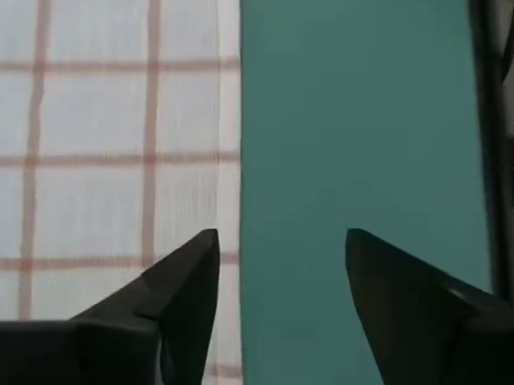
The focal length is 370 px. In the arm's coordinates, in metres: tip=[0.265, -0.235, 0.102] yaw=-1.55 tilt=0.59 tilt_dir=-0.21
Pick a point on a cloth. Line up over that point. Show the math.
Cloth: at (60, 75)
Going straight down, the gripper lands at: (240, 258)
Offset right in the image ≈ -0.106 m
Offset up in the image ≈ 0.104 m
Image right, in the arm's axes = (cos(yaw), sin(yaw)) = (cos(-1.55), sin(-1.55)) = (0.021, -1.000)
Image up, in the arm's axes = (-sin(yaw), cos(yaw)) = (1.000, 0.021)
Move = offset right * image right + offset up * image up = -0.106 * (0.021, -1.000) + 0.104 * (1.000, 0.021) = (0.102, 0.108) m
New position = tip + move = (0.265, -0.235) + (0.102, 0.108) = (0.367, -0.127) m
Distance to move = sqrt(0.102^2 + 0.108^2) = 0.149 m
Lined up to begin with (within 0.02 m)? 0.149 >= 0.02, so no
